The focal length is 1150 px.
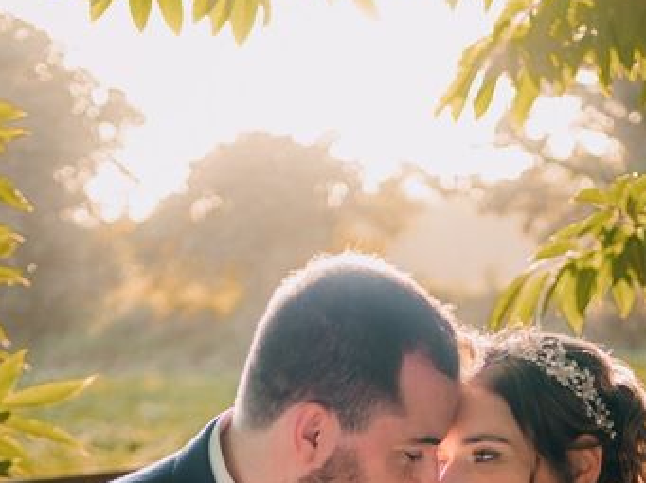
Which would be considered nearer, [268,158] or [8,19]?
[8,19]

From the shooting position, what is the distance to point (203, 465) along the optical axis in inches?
108

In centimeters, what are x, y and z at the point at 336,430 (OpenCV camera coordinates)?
(3, 45, 271)

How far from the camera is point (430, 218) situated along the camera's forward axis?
36134mm

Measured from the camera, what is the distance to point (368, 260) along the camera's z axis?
2.90 metres

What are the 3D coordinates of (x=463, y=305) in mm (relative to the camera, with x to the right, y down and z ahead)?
(2976, 1365, 24285)

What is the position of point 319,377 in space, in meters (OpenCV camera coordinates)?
(-0.01, 0.32, 2.71)

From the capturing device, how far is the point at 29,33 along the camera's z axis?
2338cm

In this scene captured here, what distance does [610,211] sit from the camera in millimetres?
3024

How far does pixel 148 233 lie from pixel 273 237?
3.80m

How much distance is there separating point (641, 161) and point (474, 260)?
11.1 m

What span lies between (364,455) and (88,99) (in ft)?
70.5

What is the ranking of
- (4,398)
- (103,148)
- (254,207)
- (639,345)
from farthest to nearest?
(254,207), (103,148), (639,345), (4,398)

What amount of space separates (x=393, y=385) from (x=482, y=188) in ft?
61.9

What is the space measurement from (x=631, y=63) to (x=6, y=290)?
2623 cm

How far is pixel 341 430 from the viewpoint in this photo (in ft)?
8.91

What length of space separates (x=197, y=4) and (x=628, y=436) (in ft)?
5.41

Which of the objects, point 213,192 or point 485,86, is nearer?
point 485,86

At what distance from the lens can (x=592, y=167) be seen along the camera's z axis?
778 inches

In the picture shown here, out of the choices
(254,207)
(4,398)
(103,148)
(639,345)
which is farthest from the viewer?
(254,207)

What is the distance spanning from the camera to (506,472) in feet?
9.48

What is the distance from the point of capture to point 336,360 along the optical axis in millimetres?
2727

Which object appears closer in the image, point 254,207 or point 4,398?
point 4,398
